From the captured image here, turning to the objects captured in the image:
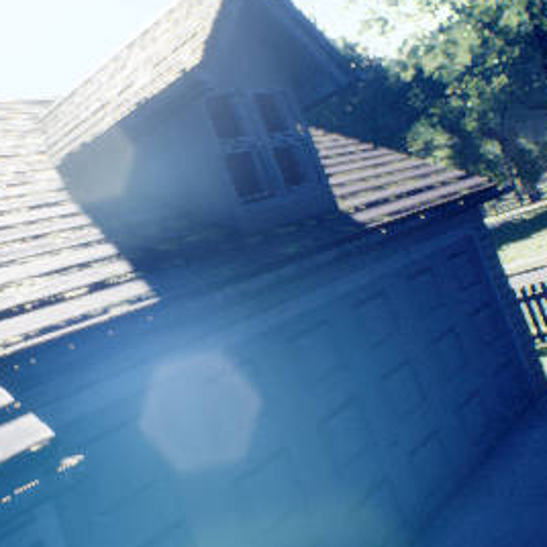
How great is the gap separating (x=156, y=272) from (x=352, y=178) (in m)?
5.41

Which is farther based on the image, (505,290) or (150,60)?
(505,290)

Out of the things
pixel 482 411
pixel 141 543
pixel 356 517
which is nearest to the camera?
pixel 141 543

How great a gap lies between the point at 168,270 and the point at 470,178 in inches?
304

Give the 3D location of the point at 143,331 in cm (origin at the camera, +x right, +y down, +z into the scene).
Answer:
(-100, 44, 487)

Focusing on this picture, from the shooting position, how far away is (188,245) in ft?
21.4

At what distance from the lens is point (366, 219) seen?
8629 mm

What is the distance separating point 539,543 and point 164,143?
562cm

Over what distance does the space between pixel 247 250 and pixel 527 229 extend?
148 ft

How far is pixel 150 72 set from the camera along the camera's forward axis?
24.0ft

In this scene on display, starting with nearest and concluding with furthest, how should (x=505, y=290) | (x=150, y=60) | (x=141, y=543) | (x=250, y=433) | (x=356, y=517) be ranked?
(x=141, y=543), (x=250, y=433), (x=356, y=517), (x=150, y=60), (x=505, y=290)

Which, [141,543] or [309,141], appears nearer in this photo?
[141,543]

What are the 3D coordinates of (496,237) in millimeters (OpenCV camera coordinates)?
(15203, -2582, 50747)

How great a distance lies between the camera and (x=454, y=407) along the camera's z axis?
9368mm

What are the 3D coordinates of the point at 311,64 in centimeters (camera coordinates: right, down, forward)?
(43, -273, 878)

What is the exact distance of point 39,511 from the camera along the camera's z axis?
13.9 ft

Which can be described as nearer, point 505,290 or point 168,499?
point 168,499

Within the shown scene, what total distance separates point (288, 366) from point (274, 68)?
404cm

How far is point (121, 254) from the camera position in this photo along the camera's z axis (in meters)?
5.97

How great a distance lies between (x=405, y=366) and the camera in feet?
28.5

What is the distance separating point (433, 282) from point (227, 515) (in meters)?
5.40

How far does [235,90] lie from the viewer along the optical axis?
7.83 metres

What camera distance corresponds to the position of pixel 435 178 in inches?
458
